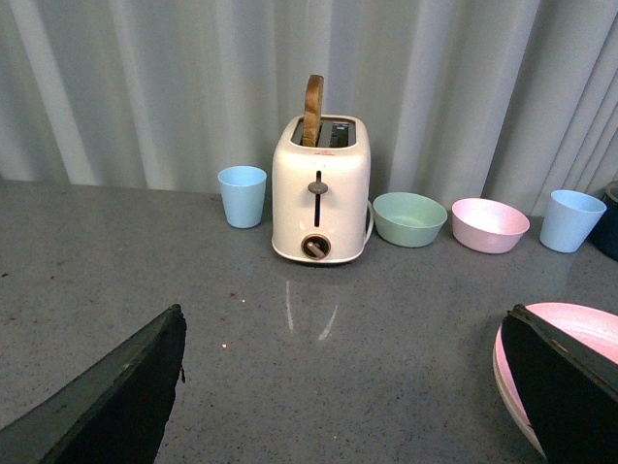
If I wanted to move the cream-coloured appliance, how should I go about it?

Make sure it's cool and unplugged, then lift it by both sides.

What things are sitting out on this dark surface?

There is a cream toaster with a slice of bread, light blue cups, a green bowl, a pink bowl, a large pink dish and a dark object at the right edge.

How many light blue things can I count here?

Two

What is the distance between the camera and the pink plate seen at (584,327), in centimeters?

About 43.9 centimeters.

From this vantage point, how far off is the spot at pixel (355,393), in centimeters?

I'd estimate 38.1 centimeters.

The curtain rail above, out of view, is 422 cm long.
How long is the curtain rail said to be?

422 cm

